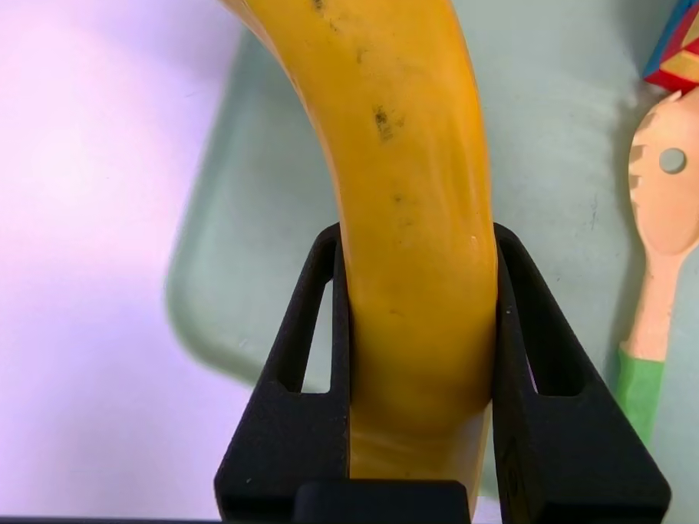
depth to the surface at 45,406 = 265 mm
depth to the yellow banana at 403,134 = 82 mm
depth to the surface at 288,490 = 69 mm
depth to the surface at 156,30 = 226 mm
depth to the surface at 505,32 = 192 mm
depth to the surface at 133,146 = 236 mm
